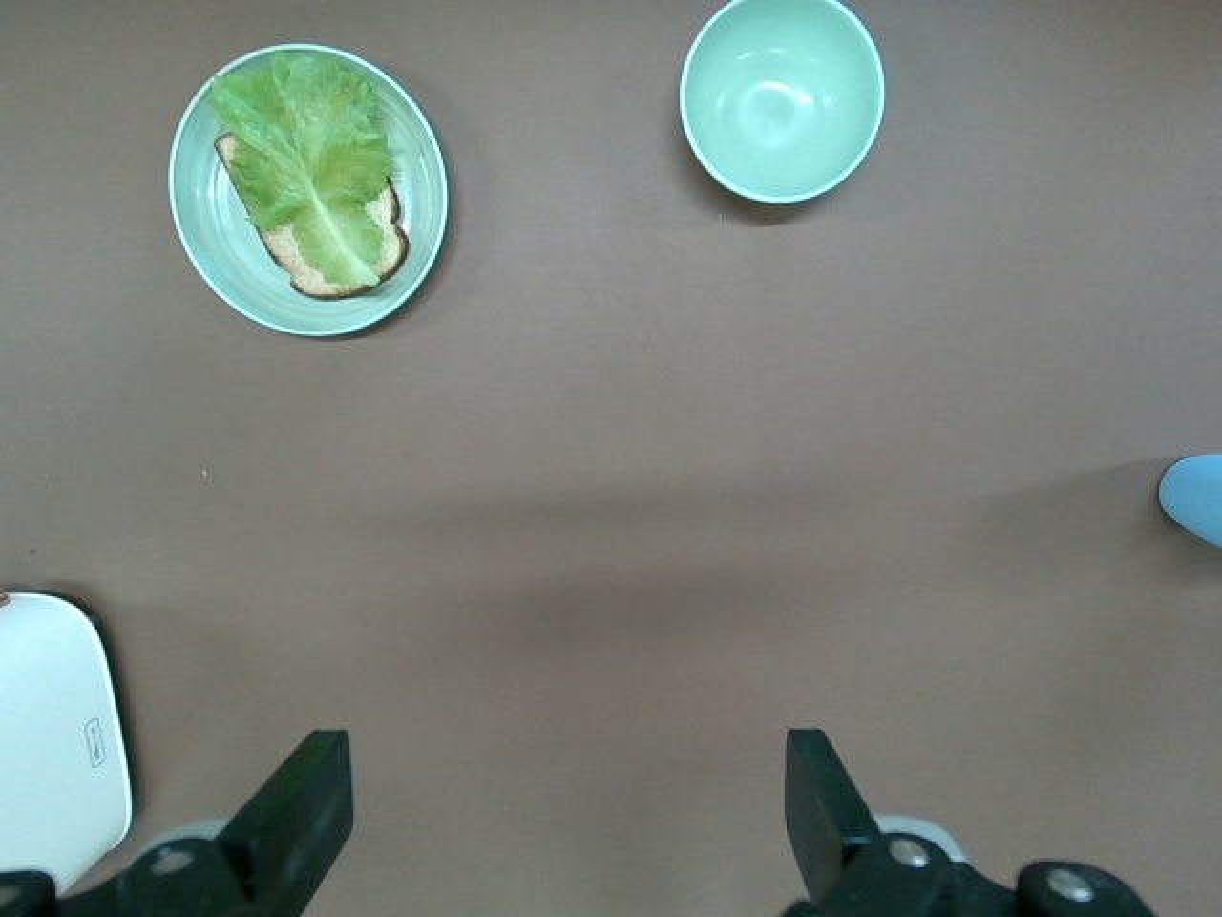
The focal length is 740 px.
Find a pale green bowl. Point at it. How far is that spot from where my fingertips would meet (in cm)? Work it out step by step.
Where the fingertips would meet: pixel (570, 746), depth ≈ 16.4 cm
Pale green bowl: pixel (783, 75), depth ≈ 51.2 cm
Forward = object depth − fingertip depth = 51.2 − 16.4 = 34.8 cm
Right of the fingertips ≈ 12.6 cm
Down from the fingertips ≈ -33.5 cm
Straight-line distance = √(forward² + right² + down²) = √(34.8² + 12.6² + (-33.5)²) = 49.9 cm
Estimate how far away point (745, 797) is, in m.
0.627
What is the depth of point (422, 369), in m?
0.569
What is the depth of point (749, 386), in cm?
56.9
